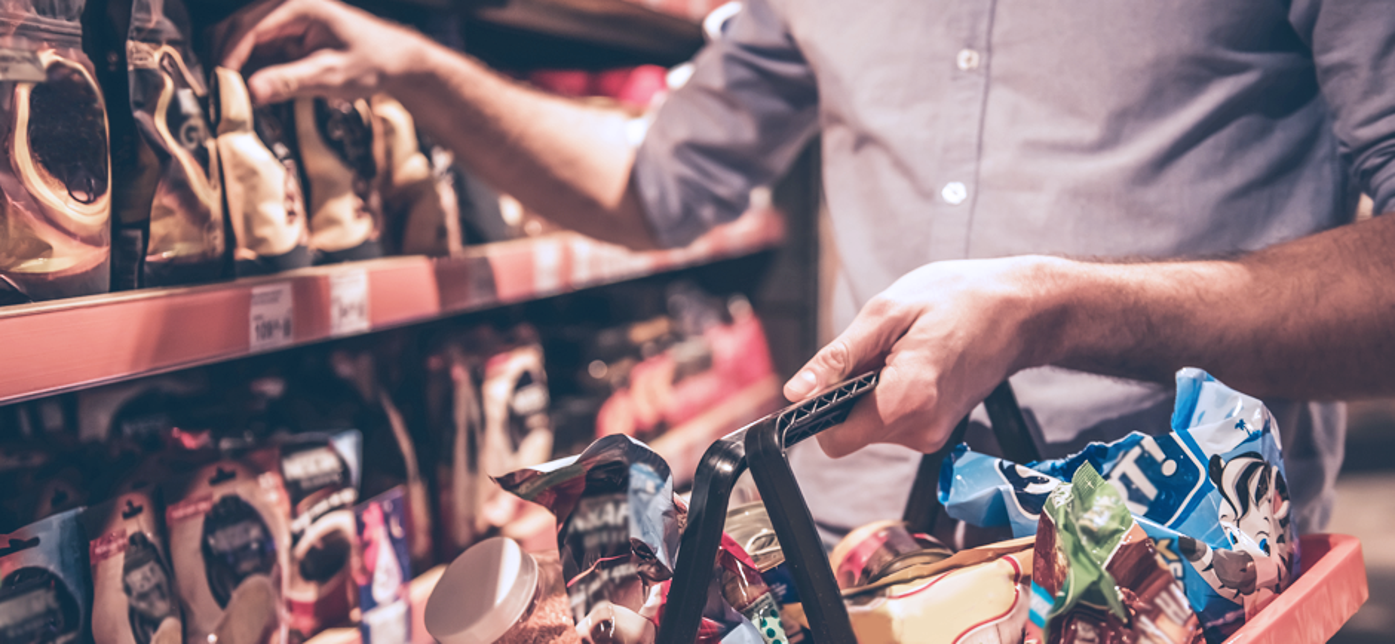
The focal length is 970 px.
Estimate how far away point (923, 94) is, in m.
1.015
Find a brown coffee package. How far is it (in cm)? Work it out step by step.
Pixel: (260, 181)
Endpoints: (239, 73), (278, 270)
Size in pixels = √((278 - 239)² + (270 - 73)²) = 201 px
Actual size ≈ 19.0 cm
Distance = focal length · actual size / size in pixels = 970 · 19.0 / 201 = 91.7 cm
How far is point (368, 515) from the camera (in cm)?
100.8
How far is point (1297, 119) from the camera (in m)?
0.901
